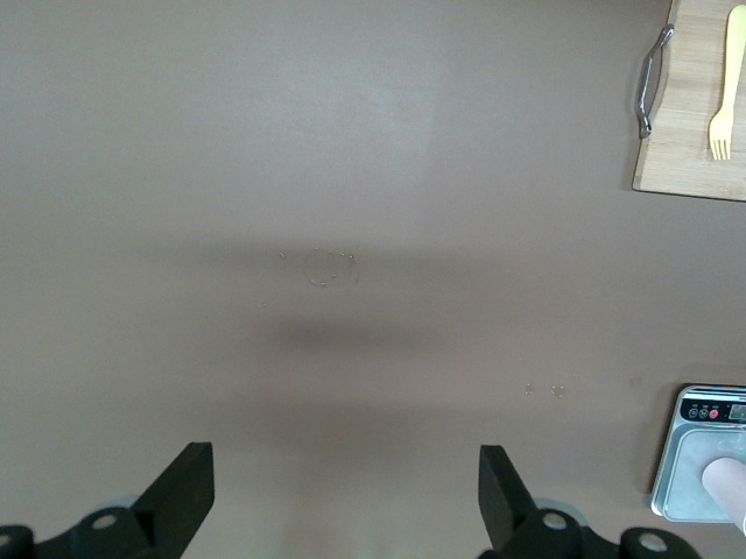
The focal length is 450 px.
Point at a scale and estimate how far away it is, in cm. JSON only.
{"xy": [688, 467], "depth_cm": 60.4}
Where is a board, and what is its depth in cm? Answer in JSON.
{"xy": [688, 140], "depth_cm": 52.0}
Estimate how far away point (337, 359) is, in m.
0.574
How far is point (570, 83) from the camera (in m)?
0.506
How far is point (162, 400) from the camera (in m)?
0.575
